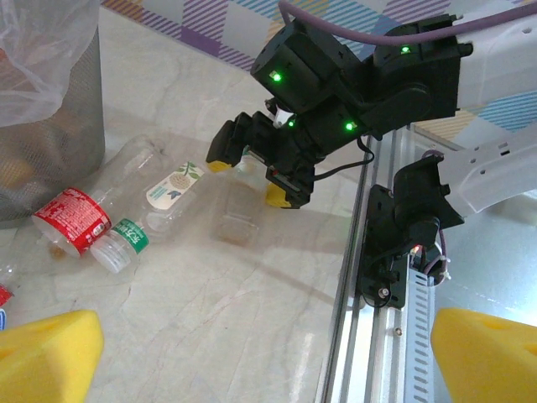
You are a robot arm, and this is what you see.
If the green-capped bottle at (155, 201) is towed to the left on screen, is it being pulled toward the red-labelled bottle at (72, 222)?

yes

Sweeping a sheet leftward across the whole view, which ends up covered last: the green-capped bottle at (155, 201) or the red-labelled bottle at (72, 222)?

the red-labelled bottle

